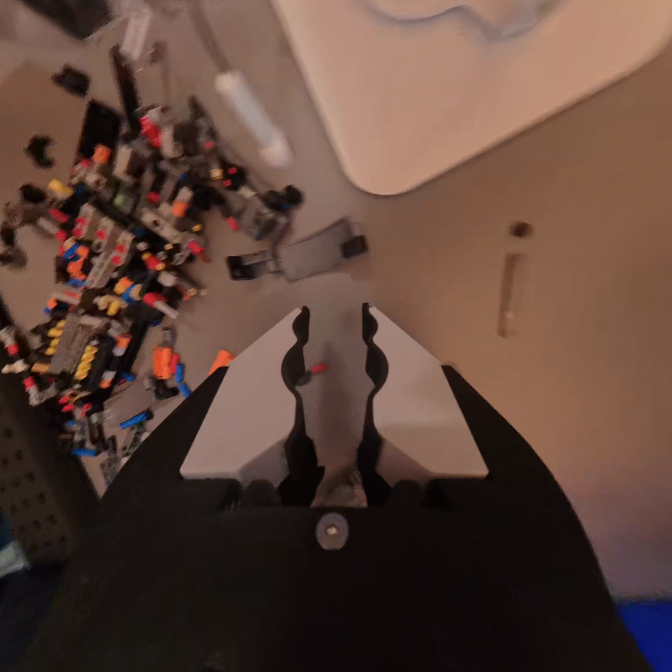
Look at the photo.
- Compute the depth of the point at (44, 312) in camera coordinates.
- 245 millimetres.
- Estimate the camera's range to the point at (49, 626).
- 42 millimetres.
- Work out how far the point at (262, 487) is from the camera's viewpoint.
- 59 millimetres.
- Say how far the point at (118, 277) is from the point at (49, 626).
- 203 millimetres.
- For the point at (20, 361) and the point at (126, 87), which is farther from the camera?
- The point at (20, 361).
